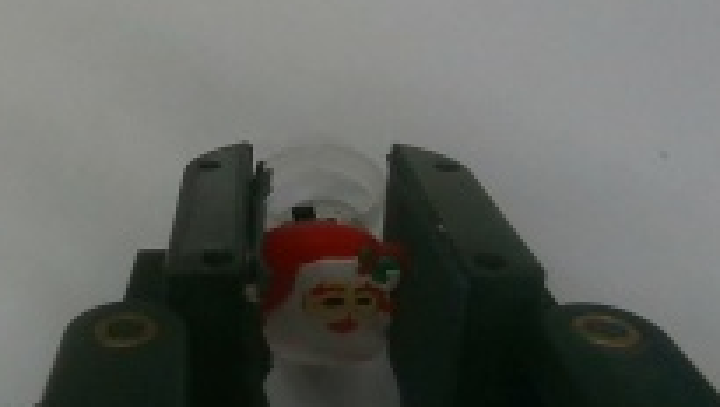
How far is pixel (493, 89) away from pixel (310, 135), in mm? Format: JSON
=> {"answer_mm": 36}
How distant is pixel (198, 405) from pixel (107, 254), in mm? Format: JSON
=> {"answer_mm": 56}
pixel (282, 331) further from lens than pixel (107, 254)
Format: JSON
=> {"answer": false}
